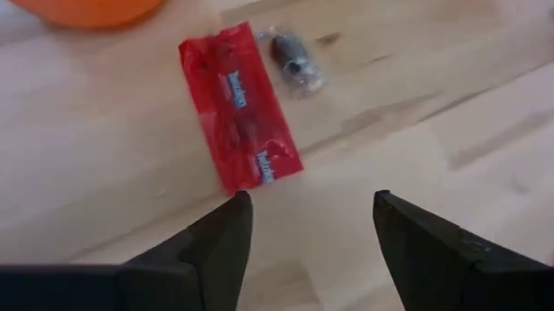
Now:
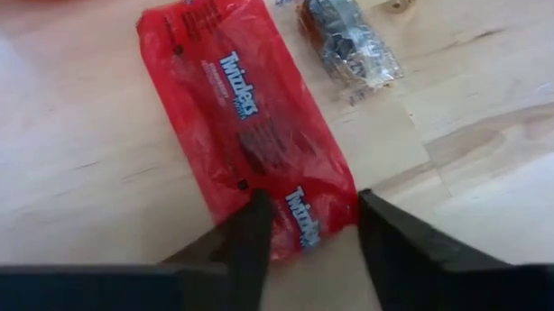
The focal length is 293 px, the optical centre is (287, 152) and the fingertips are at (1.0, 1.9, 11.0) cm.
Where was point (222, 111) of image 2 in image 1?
[226, 104]
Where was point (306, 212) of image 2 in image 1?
[268, 165]
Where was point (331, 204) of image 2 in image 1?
[282, 161]
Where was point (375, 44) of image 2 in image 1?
[312, 67]
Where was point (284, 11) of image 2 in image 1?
[262, 44]
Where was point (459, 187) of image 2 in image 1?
[357, 146]
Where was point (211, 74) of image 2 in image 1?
[223, 82]
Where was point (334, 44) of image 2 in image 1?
[290, 67]
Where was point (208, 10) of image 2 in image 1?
[224, 44]
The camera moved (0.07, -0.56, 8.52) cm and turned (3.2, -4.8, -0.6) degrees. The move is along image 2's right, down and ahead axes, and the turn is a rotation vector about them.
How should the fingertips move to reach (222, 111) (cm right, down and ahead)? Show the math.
Match in image 1: (226, 104)
Lens distortion: small
Corrected for the turn = (226, 104) rotated by (-3.2, 4.8, 0.6) degrees = (252, 121)
Shift in x = 252 - 222 = 30 px
Pixels from centre = 252 - 287 = -35 px
Depth = (focal length * move right - pixels from centre * move ahead) / shift = (293 * 0.07 - (-35) * 8.52) / 30 = (20.51 - (-298.2)) / 30 = 318.71 / 30 = 10.6 cm
Right of the camera = (x - centre x) * depth / focal length = (222 - 287) * 10.6 / 293 = -2.4 cm
Down from the camera = (y - centre y) * depth / focal length = (111 - 152) * 10.6 / 293 = -1.5 cm
Offset = (right, down, depth) - fingertips = (-2.4, -1.5, 10.6) - (1.0, 1.9, 11.0) = (-3.4, -3.4, -0.4) cm
Between the fingers? no
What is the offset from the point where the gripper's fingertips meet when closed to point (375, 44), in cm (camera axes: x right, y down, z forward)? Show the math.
Match in image 1: (312, 67)
Lens distortion: small
Corrected for the turn = (312, 67) rotated by (-3.2, 4.8, 0.6) degrees = (337, 84)
Shift in y = 84 - 44 = 40 px
Pixels from centre = 84 - 152 = -68 px
Depth = (focal length * move down - pixels from centre * move ahead) / shift = (293 * (-0.56) - (-68) * 8.52) / 40 = (-164.08 - (-579.36)) / 40 = 415.28 / 40 = 10.4 cm
Right of the camera = (x - centre x) * depth / focal length = (375 - 287) * 10.4 / 293 = 3.1 cm
Down from the camera = (y - centre y) * depth / focal length = (44 - 152) * 10.4 / 293 = -3.8 cm
Offset = (right, down, depth) - fingertips = (3.1, -3.8, 10.4) - (1.0, 1.9, 11.0) = (2.1, -5.7, -0.6) cm
Between the fingers? no
